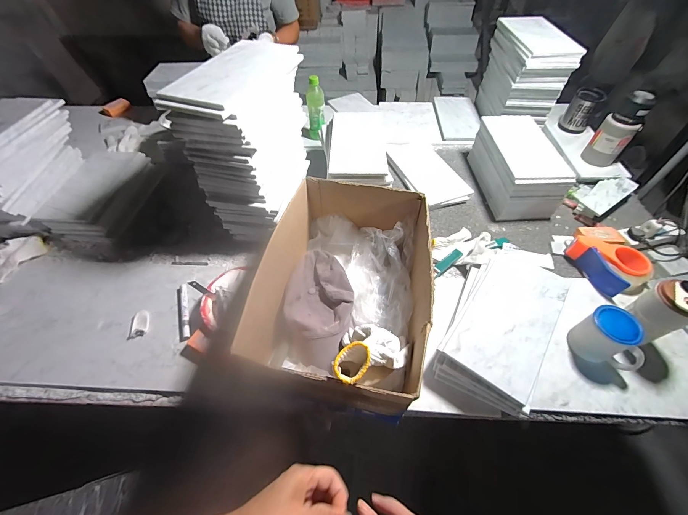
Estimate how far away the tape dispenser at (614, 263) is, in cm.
72.7
